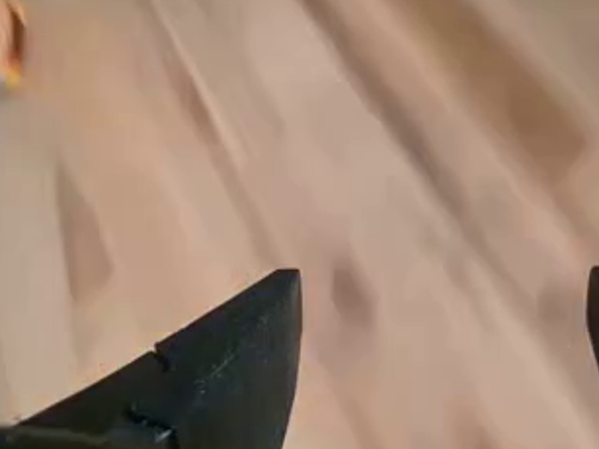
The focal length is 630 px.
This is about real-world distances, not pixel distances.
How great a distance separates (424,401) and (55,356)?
0.220 metres

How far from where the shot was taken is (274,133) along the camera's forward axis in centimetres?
39.0

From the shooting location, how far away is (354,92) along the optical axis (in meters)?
0.379

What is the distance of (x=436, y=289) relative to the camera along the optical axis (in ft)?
1.046

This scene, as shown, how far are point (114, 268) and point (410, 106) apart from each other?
0.203 metres

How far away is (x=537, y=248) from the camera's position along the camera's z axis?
305 millimetres

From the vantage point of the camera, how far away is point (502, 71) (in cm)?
34.4

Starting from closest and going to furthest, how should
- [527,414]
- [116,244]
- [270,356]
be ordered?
[270,356]
[527,414]
[116,244]

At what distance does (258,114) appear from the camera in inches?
15.76

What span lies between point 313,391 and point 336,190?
110 mm

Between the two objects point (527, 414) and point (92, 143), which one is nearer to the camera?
point (527, 414)

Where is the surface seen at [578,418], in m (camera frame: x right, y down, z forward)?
(0.125, 0.088, 0.273)

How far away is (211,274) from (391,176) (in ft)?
0.384

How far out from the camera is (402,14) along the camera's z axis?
0.384m

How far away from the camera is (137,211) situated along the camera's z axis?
1.341 ft

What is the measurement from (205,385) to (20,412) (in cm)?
36.5

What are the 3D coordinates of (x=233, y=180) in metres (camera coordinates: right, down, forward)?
(-0.039, -0.027, 0.390)

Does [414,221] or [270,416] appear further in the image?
[414,221]

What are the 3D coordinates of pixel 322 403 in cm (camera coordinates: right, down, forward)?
(1.3, 8.9, 32.2)

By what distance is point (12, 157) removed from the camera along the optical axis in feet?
1.532

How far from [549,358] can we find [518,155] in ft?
0.352

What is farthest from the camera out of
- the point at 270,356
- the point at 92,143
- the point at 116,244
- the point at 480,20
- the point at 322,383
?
the point at 92,143

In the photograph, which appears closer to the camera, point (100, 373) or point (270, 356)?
point (270, 356)
